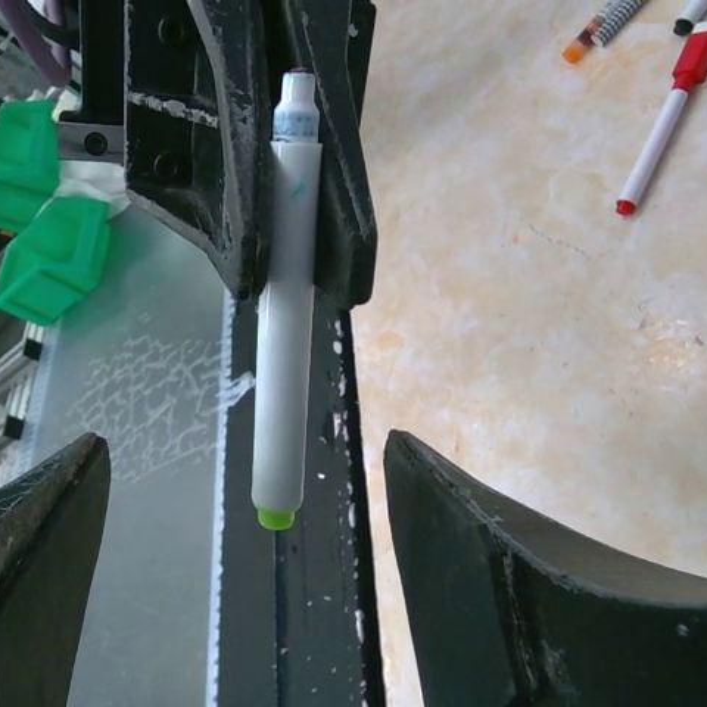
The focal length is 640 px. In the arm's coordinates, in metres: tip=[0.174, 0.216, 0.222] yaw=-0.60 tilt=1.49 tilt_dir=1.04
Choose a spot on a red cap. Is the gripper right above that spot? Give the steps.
Red cap: pixel (700, 47)
Spot straight below the gripper: (589, 603)
Error right in the image ≈ 0.138 m
Error up in the image ≈ 0.254 m
Image right, in the arm's axes = (cos(yaw), sin(yaw)) = (cos(-0.60), sin(-0.60)) = (0.825, -0.565)
Image up, in the arm's axes = (-sin(yaw), cos(yaw)) = (0.565, 0.825)
Move = error right * image right + error up * image up = 0.138 * (0.825, -0.565) + 0.254 * (0.565, 0.825) = (0.257, 0.132) m
Target = tip + move = (0.174, 0.216) + (0.257, 0.132) = (0.431, 0.348) m
Length of the move = sqrt(0.257^2 + 0.132^2) = 0.289 m
Lined up (within 0.02 m)? 0.289 >= 0.02, so no
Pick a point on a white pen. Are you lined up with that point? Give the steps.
White pen: pixel (285, 317)
Spot straight below the gripper: (589, 603)
Error right in the image ≈ 0.037 m, after correcting for the viewing angle (in raw pixels, the point is left of the landing spot)
Error up in the image ≈ 0.001 m
Image right, in the arm's axes = (cos(yaw), sin(yaw)) = (cos(-0.60), sin(-0.60)) = (0.825, -0.565)
Image up, in the arm's axes = (-sin(yaw), cos(yaw)) = (0.565, 0.825)
Move = error right * image right + error up * image up = 0.037 * (0.825, -0.565) + 0.001 * (0.565, 0.825) = (0.031, -0.020) m
Target = tip + move = (0.174, 0.216) + (0.031, -0.020) = (0.205, 0.196) m
Length of the move = sqrt(0.031^2 + (-0.020)^2) = 0.037 m
Lined up (within 0.02 m)? 0.037 >= 0.02, so no
